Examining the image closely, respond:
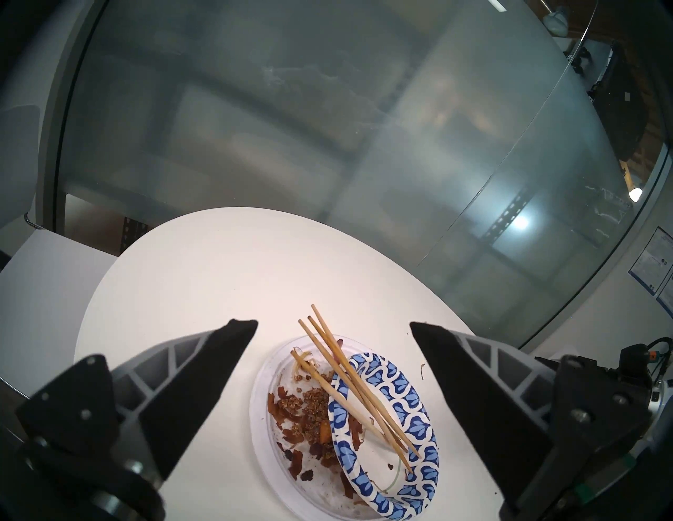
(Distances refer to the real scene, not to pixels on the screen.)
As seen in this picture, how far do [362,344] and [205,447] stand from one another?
0.974 feet

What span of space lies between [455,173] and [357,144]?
376 millimetres

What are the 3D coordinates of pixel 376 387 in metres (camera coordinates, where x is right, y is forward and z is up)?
(0.056, 0.331, -0.172)

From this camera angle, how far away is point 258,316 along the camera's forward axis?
1.215 ft

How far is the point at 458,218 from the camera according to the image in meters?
0.997

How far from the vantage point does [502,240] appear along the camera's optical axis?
3.572 feet

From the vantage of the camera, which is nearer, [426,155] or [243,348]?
[243,348]

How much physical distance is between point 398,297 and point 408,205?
416 mm

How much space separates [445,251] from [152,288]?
106.2 cm

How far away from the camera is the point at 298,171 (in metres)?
0.832

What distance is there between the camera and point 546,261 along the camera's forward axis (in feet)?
4.003

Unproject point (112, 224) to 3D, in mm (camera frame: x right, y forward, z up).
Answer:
(-817, 825, 127)

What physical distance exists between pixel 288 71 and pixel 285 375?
0.757m

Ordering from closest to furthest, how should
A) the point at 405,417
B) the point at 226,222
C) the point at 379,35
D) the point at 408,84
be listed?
the point at 405,417 → the point at 226,222 → the point at 379,35 → the point at 408,84

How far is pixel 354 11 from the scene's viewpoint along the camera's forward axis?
583 millimetres

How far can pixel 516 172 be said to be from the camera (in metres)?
0.905

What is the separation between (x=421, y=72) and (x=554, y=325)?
180.9cm

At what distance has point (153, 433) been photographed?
6.0cm

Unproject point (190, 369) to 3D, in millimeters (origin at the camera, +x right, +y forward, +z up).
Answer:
(-45, 74, -34)

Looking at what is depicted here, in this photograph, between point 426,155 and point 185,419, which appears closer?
point 185,419

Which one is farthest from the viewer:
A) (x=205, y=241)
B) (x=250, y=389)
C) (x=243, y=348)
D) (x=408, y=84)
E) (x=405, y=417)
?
(x=408, y=84)

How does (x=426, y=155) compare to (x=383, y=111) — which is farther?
(x=426, y=155)

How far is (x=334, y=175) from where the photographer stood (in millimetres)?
855
